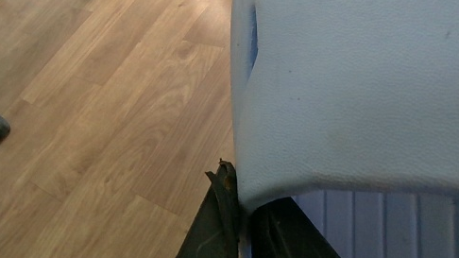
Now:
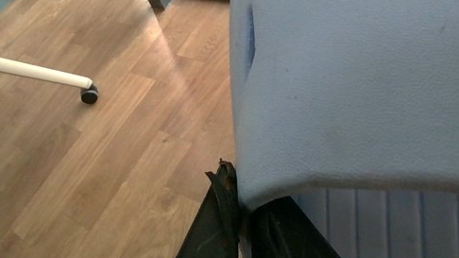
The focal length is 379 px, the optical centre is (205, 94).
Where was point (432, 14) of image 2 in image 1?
moved
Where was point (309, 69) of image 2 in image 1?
moved
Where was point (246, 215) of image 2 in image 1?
on the gripper
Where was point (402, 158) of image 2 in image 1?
on the gripper
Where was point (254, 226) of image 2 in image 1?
on the gripper
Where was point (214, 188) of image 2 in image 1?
on the gripper
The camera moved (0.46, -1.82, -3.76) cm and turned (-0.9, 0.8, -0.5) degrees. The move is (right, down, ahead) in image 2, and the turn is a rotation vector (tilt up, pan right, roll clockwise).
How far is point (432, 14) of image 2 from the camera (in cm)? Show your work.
In image 1: it moved, so can't triangulate
Depth ≈ 6.3 cm
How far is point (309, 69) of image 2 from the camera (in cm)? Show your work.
In image 1: it moved, so can't triangulate
Depth ≈ 7.0 cm
